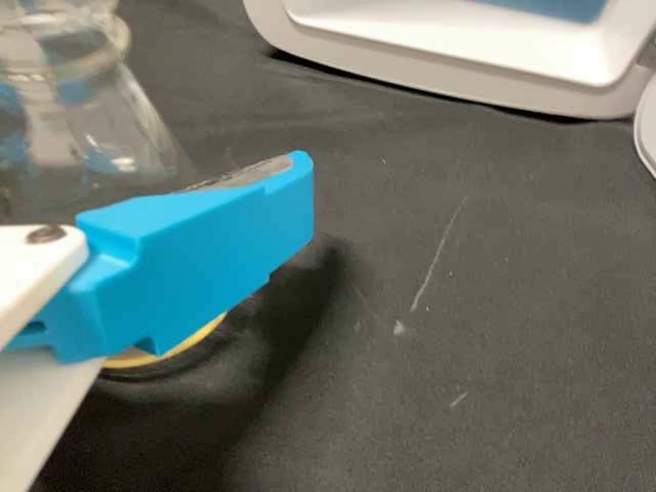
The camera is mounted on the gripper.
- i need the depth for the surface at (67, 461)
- 140 millimeters.
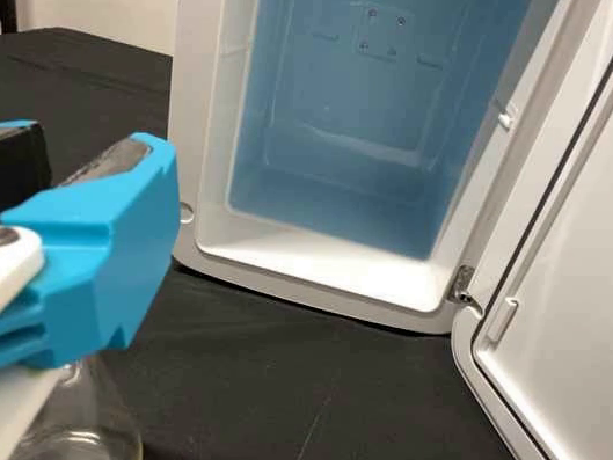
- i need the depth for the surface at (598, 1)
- 304 millimeters.
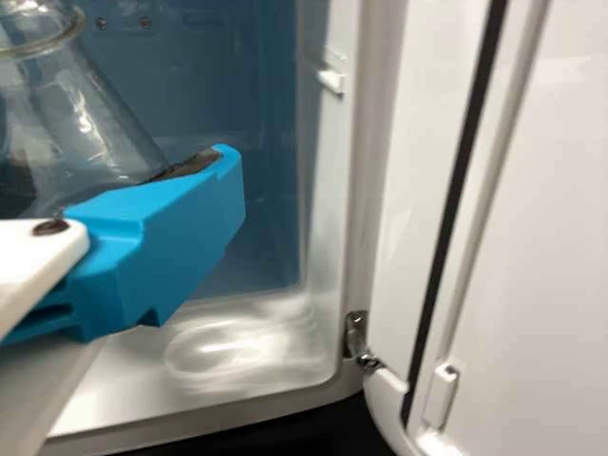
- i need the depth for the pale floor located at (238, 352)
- 221 millimeters.
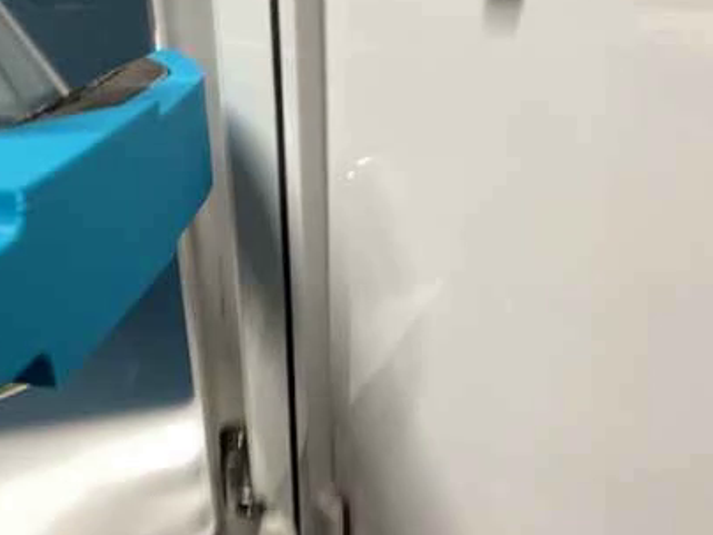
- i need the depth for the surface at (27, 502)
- 266 millimeters.
